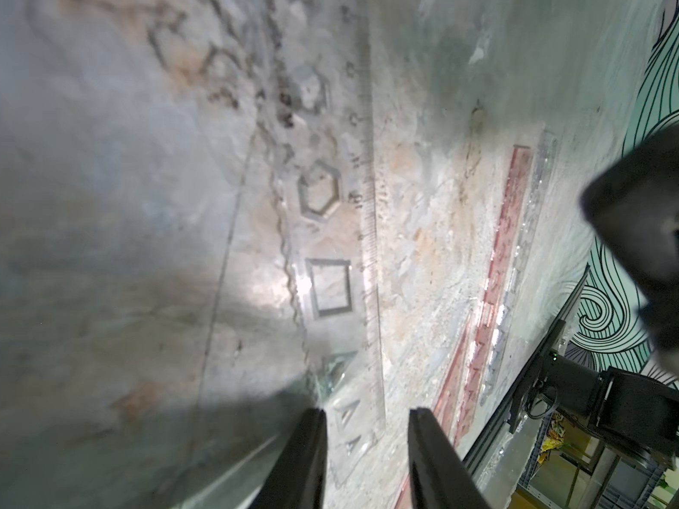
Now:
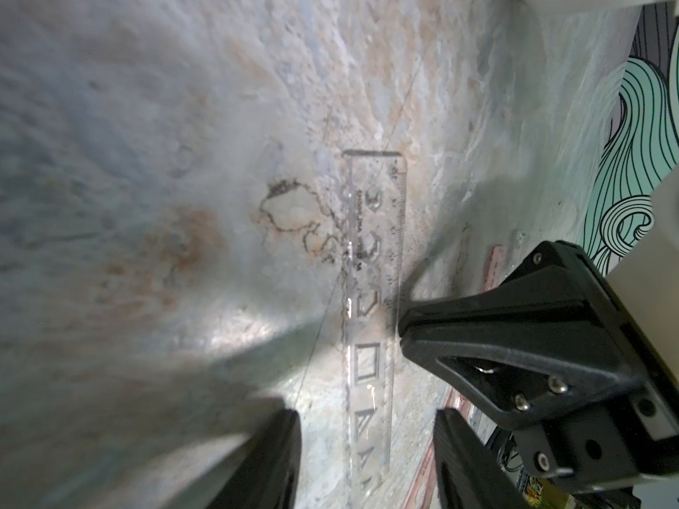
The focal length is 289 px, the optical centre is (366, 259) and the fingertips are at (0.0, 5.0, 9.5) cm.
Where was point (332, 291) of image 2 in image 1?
[245, 162]
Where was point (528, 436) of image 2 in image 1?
[567, 380]
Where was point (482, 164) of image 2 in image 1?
[498, 8]
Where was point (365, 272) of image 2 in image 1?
[305, 137]
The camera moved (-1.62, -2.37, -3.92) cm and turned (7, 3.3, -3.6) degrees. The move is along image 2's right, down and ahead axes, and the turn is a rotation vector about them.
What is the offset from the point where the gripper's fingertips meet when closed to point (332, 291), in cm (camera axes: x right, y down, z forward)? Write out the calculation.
Same point in image 1: (245, 162)
Lens distortion: small
With the camera's turn undone = (245, 162) rotated by (-7, -3.3, 3.6) degrees = (235, 190)
Shift in y = 190 − 291 = -101 px
Pixels from centre = 190 − 259 = -69 px
Depth = (focal length × move down − pixels from centre × move ahead) ÷ shift = (289 × (-2.37) − (-69) × (-3.92)) ÷ (-101) = (-684.93 − 270.48) ÷ (-101) = -955.41 ÷ (-101) = 9.5 cm
Right of the camera = (x − centre x) × depth ÷ focal length = (332 − 366) × 9.5 ÷ 289 = -1.1 cm
Down from the camera = (y − centre y) × depth ÷ focal length = (291 − 259) × 9.5 ÷ 289 = 1.1 cm
Offset = (right, down, depth) − fingertips = (-1.1, 1.1, 9.5) − (0.0, 5.0, 9.5) = (-1.1, -3.9, 0.0) cm
Between the fingers? no
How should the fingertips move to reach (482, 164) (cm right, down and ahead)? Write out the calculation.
Same point in image 1: (498, 8)
Lens distortion: small
With the camera's turn undone = (498, 8) rotated by (-7, -3.3, 3.6) degrees = (481, 76)
Shift in y = 76 − 164 = -88 px
Pixels from centre = 76 − 259 = -183 px
Depth = (focal length × move down − pixels from centre × move ahead) ÷ shift = (289 × (-2.37) − (-183) × (-3.92)) ÷ (-88) = (-684.93 − 717.36) ÷ (-88) = -1402.29 ÷ (-88) = 15.9 cm
Right of the camera ≈ 6.4 cm
Down from the camera ≈ -4.9 cm
Offset = (right, down, depth) − fingertips = (6.4, -4.9, 15.9) − (0.0, 5.0, 9.5) = (6.4, -9.9, 6.4) cm
Between the fingers? no
